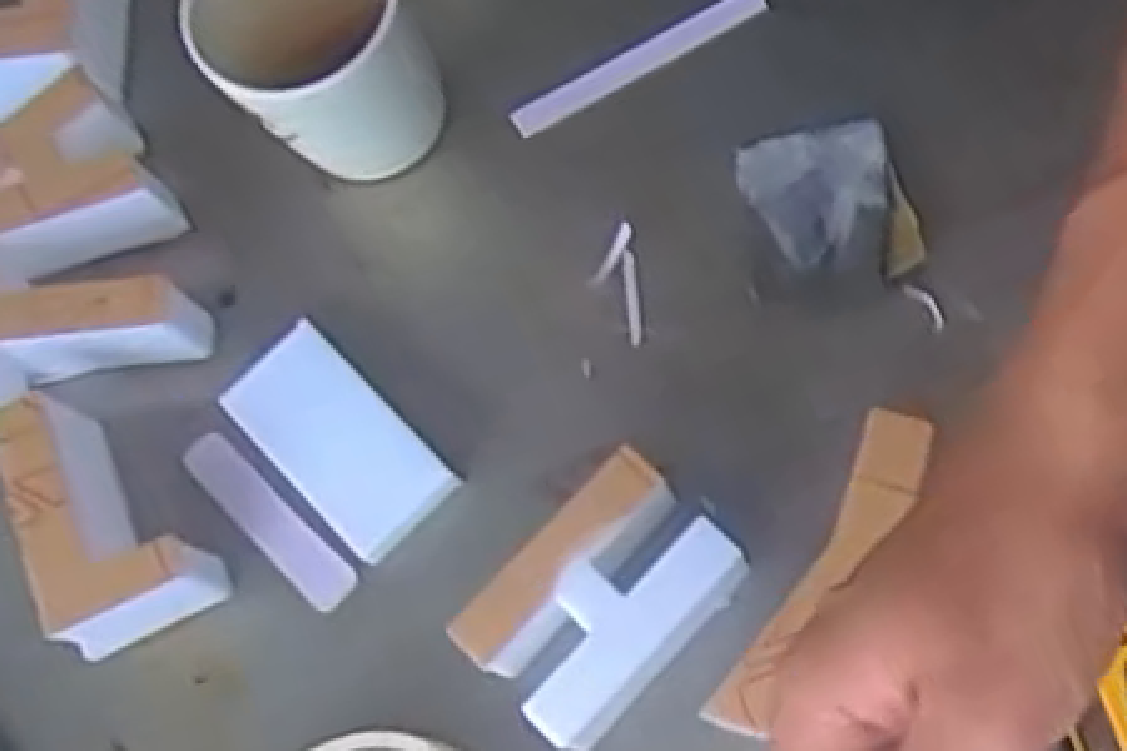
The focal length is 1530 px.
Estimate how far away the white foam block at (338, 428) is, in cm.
54.4
